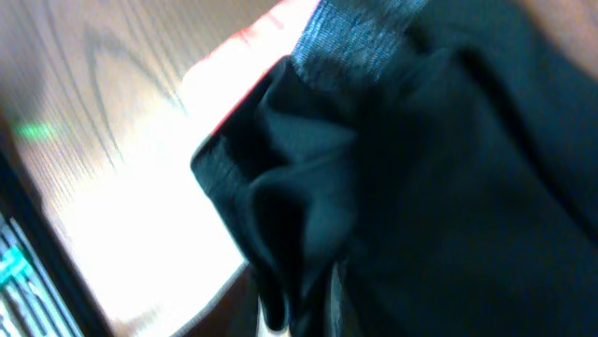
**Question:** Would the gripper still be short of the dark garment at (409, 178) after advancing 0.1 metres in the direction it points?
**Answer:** no

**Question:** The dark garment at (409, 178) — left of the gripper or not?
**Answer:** no

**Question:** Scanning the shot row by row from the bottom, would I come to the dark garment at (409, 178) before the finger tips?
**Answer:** no

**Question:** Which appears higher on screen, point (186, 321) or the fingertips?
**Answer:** the fingertips

